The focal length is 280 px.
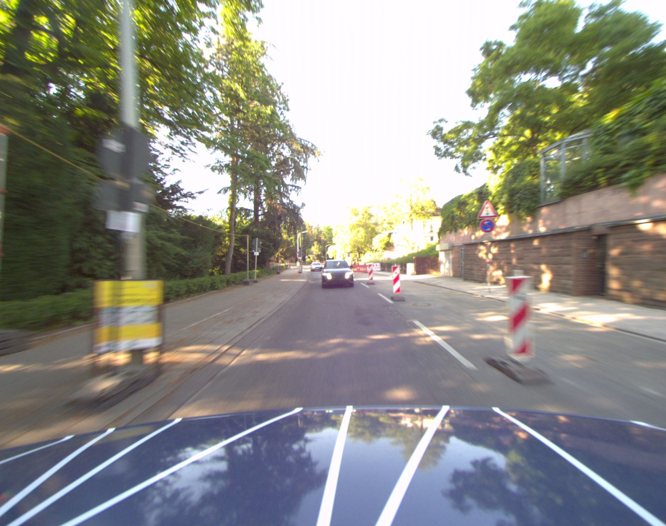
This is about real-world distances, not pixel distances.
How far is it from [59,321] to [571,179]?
1531cm

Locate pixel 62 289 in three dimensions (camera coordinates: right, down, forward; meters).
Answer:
(-7.25, 0.73, 8.16)

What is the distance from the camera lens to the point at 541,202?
11719 mm

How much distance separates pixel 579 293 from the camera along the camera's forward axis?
30.2 feet

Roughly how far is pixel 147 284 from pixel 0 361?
596 centimetres

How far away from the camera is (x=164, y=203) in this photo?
16.2 metres

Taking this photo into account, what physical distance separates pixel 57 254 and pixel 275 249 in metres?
22.5

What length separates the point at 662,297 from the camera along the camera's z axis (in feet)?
21.6

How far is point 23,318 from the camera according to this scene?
215 inches

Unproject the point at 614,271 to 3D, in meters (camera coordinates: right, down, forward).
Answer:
(8.29, 0.25, 7.84)

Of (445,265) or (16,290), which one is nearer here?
(16,290)

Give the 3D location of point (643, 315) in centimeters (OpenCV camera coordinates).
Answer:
(796, 135, 677)

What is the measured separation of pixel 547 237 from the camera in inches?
409

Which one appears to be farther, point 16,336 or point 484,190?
point 484,190

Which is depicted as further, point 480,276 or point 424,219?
point 424,219

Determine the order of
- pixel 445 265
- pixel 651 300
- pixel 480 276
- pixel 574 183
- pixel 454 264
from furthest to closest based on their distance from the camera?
1. pixel 445 265
2. pixel 454 264
3. pixel 480 276
4. pixel 574 183
5. pixel 651 300

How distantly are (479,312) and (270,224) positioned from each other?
78.8 ft

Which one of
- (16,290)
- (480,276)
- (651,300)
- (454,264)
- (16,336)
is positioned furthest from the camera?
(454,264)

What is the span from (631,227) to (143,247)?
14361 mm

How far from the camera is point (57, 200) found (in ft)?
22.4

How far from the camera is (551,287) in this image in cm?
1027

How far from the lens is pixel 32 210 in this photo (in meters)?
6.29

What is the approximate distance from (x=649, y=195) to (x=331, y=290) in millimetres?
12891
